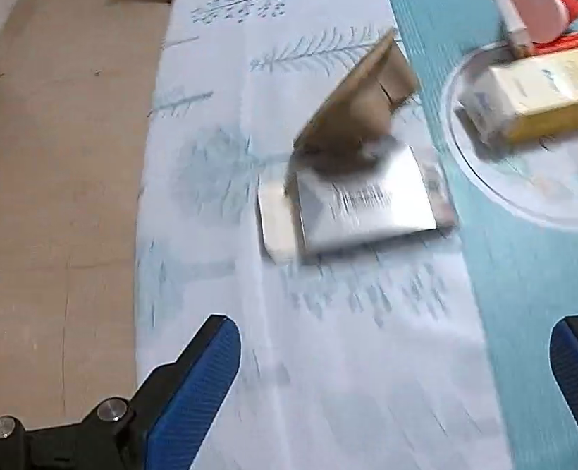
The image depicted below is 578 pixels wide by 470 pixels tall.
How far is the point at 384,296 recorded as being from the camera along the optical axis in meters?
0.278

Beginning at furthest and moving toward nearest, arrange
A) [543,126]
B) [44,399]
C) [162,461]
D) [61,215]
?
[61,215], [44,399], [543,126], [162,461]

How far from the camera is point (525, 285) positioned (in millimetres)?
259

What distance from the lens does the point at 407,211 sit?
0.948 ft

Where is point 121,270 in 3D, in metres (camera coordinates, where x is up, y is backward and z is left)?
(-0.096, -1.086, 0.446)

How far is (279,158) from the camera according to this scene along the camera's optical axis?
1.098 feet

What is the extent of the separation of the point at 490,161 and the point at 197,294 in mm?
239

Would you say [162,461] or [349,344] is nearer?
[162,461]

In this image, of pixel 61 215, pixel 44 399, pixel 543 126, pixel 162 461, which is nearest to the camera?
pixel 162 461

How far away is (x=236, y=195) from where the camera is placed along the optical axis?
33.1 centimetres

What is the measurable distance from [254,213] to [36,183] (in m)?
1.298

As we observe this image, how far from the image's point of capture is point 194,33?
42.1 cm

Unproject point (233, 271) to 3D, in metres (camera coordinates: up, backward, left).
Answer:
(-0.026, -0.307, 0.040)

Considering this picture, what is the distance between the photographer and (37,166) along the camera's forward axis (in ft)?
4.342

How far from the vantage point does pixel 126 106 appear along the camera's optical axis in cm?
132.3

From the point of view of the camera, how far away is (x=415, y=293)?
0.899 feet

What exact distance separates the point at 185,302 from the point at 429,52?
293mm

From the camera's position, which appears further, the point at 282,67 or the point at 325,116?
the point at 282,67

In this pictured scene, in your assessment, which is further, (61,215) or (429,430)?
(61,215)

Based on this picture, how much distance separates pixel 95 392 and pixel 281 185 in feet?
3.050

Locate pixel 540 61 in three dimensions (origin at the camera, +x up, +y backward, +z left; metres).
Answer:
(0.136, -0.276, -0.191)

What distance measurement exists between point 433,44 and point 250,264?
0.254m
